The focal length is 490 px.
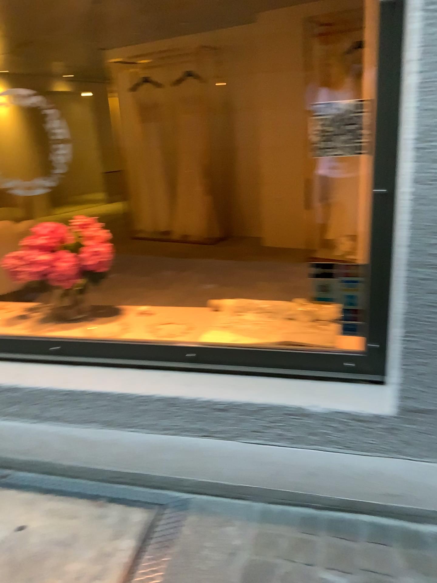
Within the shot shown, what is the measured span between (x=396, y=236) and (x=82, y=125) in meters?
4.08

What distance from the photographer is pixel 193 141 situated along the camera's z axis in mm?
4344

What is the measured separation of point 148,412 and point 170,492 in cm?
30

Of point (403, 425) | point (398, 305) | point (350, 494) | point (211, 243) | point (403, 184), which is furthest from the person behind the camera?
point (211, 243)

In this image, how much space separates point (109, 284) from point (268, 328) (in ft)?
8.13

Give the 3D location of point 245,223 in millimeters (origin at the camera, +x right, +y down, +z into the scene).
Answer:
(258, -565, 4430)

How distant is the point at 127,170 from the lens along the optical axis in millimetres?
4637

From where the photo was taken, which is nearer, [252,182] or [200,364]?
[200,364]

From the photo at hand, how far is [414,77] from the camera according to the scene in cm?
116

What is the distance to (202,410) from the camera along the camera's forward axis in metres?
1.57

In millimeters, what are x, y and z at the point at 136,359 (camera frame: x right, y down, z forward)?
(-295, 272, 1770)

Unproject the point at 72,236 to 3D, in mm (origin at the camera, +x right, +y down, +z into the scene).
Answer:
(-592, -197, 1985)

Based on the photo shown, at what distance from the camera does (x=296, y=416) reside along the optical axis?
4.91ft

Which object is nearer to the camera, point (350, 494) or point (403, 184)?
point (403, 184)

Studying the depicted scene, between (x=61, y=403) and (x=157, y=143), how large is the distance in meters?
3.23

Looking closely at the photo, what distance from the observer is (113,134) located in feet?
15.0

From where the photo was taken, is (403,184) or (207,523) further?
(207,523)

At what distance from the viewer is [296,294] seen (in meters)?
3.62

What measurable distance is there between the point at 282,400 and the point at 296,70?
3.23 metres

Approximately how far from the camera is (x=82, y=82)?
14.9ft

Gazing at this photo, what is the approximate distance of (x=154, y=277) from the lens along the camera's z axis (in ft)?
13.6

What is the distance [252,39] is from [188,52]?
561 millimetres

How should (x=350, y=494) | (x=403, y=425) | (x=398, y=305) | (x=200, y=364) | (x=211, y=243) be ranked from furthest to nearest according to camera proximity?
(x=211, y=243) > (x=200, y=364) > (x=350, y=494) > (x=403, y=425) > (x=398, y=305)
